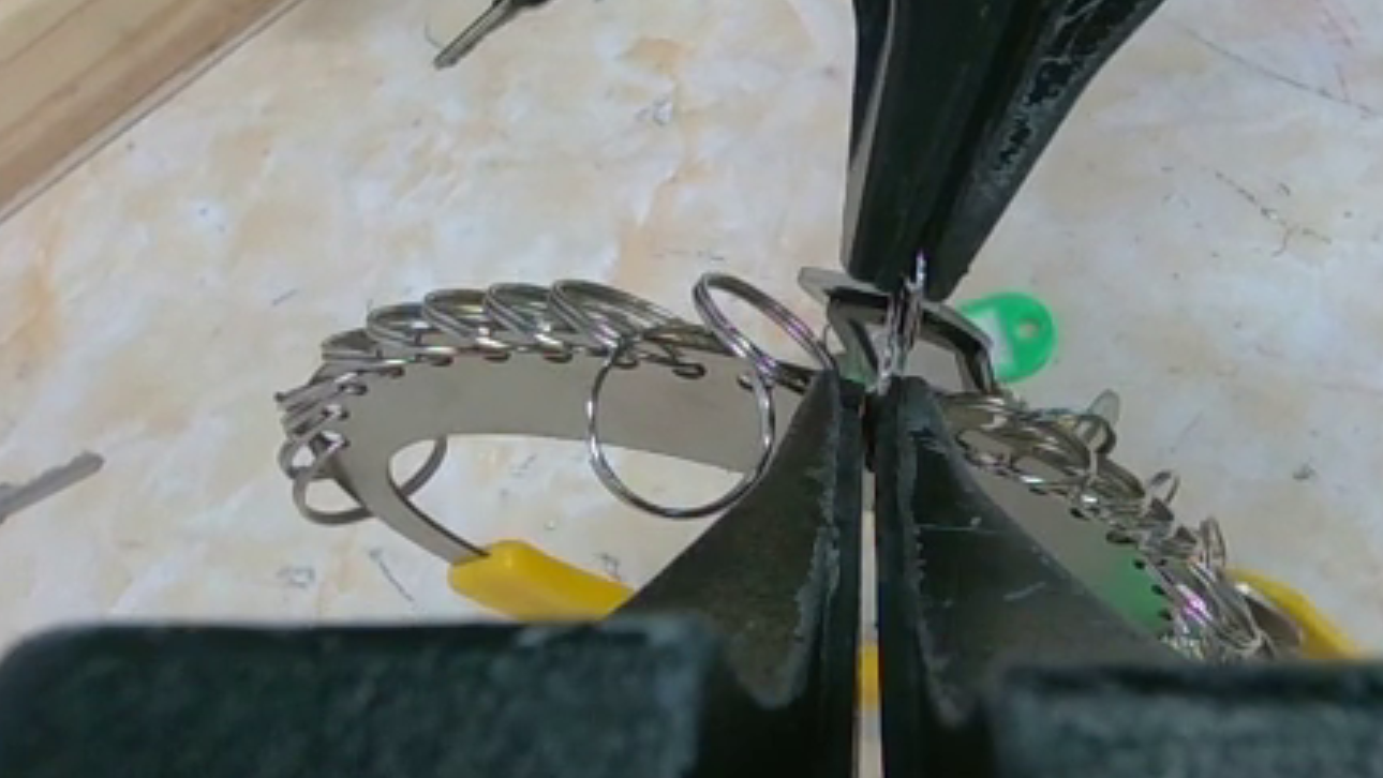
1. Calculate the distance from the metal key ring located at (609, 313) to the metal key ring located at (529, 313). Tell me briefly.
About 0.4 inches, straight-line.
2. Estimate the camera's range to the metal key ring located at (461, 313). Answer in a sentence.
That's 6.1 inches.
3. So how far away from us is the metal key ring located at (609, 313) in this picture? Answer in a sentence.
That's 6.1 inches.
